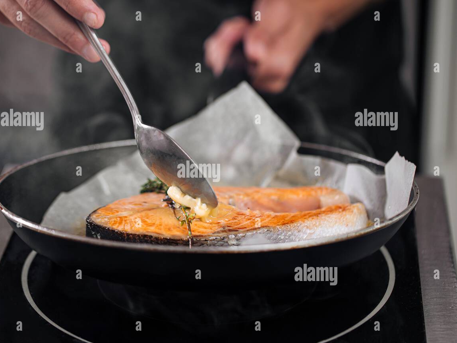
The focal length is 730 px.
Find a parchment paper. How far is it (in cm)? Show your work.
Location: (240, 162)
Endpoints: (52, 204), (413, 165)
Size in the image = √((413 − 52)² + (204 − 165)²) = 363 px
Real size ≈ 28.7 cm
Depth = focal length × real size ÷ size in the image = 730 × 28.7 ÷ 363 = 57.7 cm
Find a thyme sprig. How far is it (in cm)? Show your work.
Location: (172, 204)
Endpoints: (147, 178), (192, 238)
Size in the image = √((192 − 147)² + (238 − 178)²) = 75 px
Real size ≈ 5.4 cm
Depth = focal length × real size ÷ size in the image = 730 × 5.4 ÷ 75 = 52.6 cm
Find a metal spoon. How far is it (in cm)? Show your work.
Location: (155, 139)
Endpoints: (75, 20), (212, 206)
Size in the image = √((212 − 75)² + (206 − 20)²) = 231 px
Real size ≈ 15.1 cm
Depth = focal length × real size ÷ size in the image = 730 × 15.1 ÷ 231 = 47.7 cm
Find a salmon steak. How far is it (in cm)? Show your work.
Location: (233, 218)
Endpoints: (86, 223), (365, 211)
Size in the image = √((365 − 86)² + (223 − 211)²) = 279 px
Real size ≈ 18.4 cm
Depth = focal length × real size ÷ size in the image = 730 × 18.4 ÷ 279 = 48.1 cm
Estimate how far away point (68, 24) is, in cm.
49.0
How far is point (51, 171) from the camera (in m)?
0.526
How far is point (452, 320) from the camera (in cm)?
41.1
